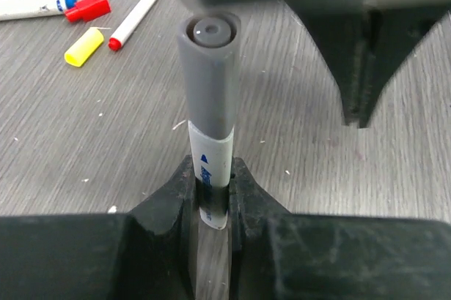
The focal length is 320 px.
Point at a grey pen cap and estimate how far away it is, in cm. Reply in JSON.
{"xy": [207, 33], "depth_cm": 5.8}
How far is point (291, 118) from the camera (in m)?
0.195
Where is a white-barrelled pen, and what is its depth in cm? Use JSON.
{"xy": [121, 34], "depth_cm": 22.8}
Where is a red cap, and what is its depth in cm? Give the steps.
Pixel: (91, 7)
Opposite edges: (67, 17), (108, 1)
Apparent span = √((108 - 67)² + (17 - 1)²) = 44 px
Physical span ≈ 3.3 cm
Distance = focal length × physical span / apparent span = 320 × 3.3 / 44 = 24.0 cm
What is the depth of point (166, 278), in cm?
5.8
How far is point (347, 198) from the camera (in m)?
0.166
